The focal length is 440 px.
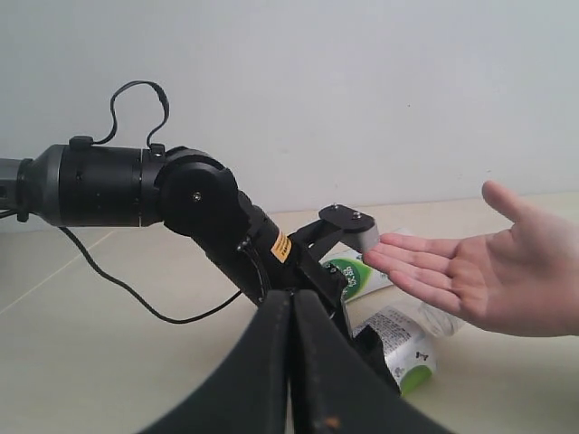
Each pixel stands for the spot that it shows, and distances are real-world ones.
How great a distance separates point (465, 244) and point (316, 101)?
43.5 centimetres

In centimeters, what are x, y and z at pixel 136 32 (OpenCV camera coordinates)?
(-26.5, -29.2, 78.3)

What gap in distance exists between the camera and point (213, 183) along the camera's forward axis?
0.977 feet

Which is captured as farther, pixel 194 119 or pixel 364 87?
pixel 194 119

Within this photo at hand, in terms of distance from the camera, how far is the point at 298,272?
0.328 m

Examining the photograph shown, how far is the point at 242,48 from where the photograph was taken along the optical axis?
726mm

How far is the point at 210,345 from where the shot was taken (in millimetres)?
569

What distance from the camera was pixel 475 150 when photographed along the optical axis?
0.666 m

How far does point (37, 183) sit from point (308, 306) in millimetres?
249

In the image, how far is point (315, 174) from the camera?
79.9cm

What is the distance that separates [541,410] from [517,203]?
0.182m

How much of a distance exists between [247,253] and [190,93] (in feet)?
1.858

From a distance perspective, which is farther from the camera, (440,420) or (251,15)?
(251,15)

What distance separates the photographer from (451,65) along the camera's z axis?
62.0cm

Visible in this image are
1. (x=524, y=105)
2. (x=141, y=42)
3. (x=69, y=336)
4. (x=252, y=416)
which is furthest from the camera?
(x=141, y=42)

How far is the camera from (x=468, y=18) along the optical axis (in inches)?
22.99

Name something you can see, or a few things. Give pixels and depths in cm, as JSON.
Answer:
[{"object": "green-label bottle", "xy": [355, 273], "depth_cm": 52.7}]

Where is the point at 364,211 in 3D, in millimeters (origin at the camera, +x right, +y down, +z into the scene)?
(132, 20, 771)
